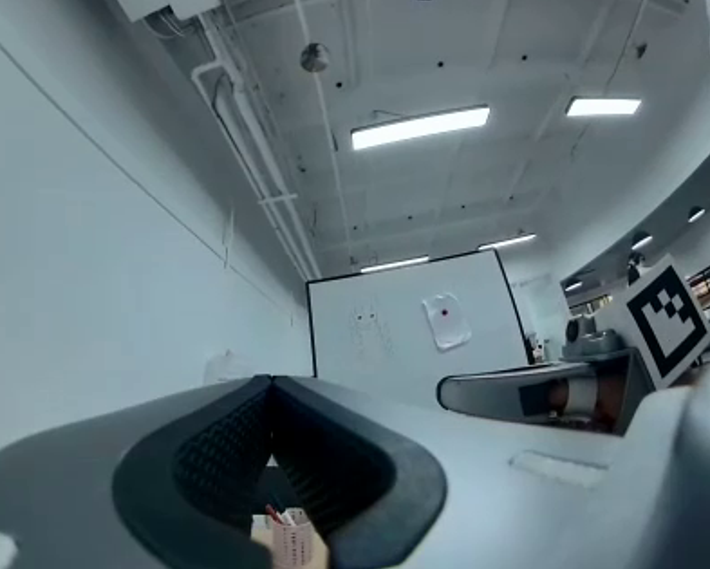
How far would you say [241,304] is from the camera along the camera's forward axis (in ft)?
7.28

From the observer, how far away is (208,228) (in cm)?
176.1

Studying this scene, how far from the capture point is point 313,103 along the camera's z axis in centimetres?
222.7

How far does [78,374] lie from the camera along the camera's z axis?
622 millimetres

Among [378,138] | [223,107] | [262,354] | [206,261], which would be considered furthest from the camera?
[262,354]

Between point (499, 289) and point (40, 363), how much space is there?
2.09m

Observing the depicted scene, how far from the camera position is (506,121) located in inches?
117.82

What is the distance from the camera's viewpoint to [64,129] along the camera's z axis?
54.1 cm

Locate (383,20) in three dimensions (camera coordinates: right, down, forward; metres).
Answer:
(0.387, -2.027, 1.648)

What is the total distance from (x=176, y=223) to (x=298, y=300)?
322.2 cm

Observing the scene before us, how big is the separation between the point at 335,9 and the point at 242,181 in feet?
6.20

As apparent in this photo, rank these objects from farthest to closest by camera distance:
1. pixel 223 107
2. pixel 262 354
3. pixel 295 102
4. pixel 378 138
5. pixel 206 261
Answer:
pixel 262 354, pixel 295 102, pixel 378 138, pixel 206 261, pixel 223 107

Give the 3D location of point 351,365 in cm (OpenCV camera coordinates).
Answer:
(-0.9, 43.1, 146.8)

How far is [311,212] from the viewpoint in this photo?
3.89 meters

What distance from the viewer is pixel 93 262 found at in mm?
729

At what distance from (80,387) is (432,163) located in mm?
3991

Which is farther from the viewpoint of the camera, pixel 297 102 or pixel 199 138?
pixel 297 102

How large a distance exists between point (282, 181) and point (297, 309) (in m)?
2.61

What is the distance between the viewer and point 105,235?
2.618 feet

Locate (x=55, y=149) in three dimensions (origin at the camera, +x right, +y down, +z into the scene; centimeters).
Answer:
(-104.9, -48.3, 51.4)

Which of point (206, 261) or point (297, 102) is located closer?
point (206, 261)

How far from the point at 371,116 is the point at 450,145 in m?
1.21

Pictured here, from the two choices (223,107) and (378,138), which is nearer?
(223,107)
